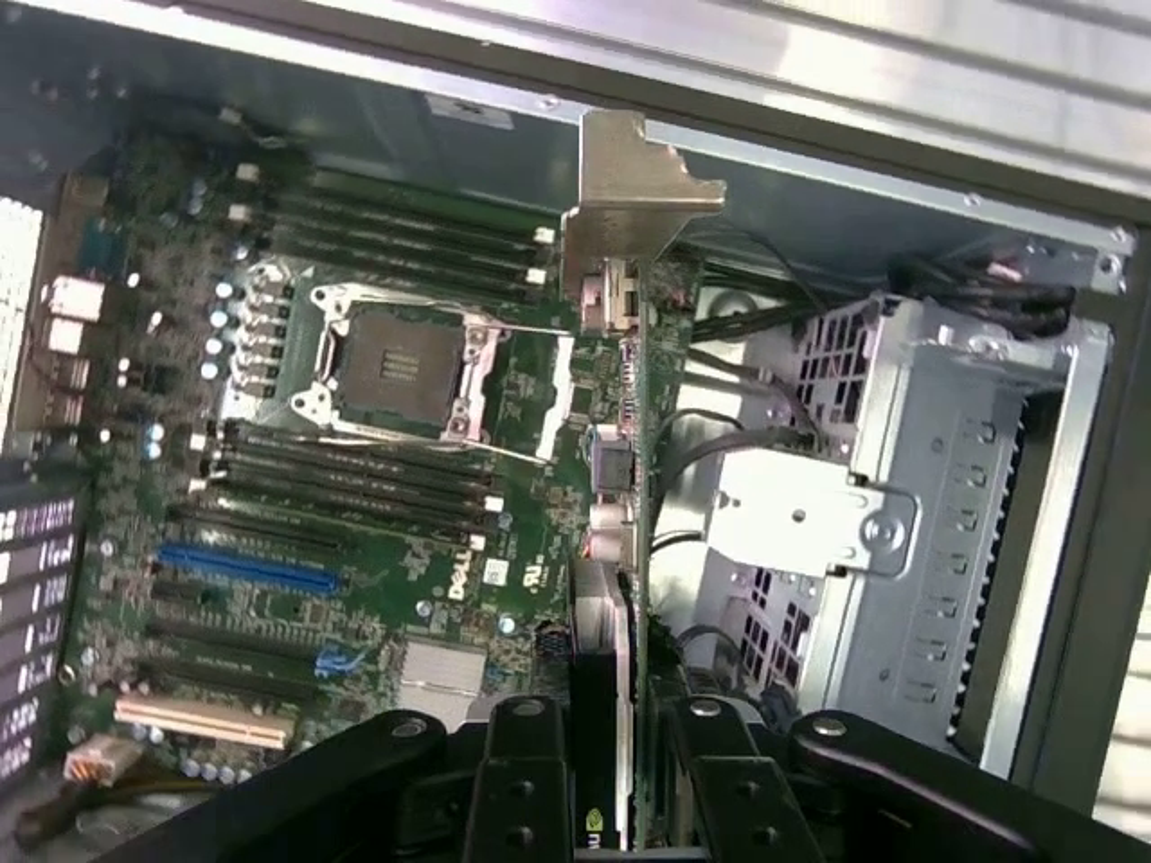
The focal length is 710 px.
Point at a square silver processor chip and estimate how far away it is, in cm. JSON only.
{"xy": [398, 364], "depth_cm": 36.1}
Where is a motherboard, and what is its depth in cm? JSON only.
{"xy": [356, 448], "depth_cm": 36.1}
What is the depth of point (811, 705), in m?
0.30
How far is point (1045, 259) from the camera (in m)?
0.26
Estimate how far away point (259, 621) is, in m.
0.37
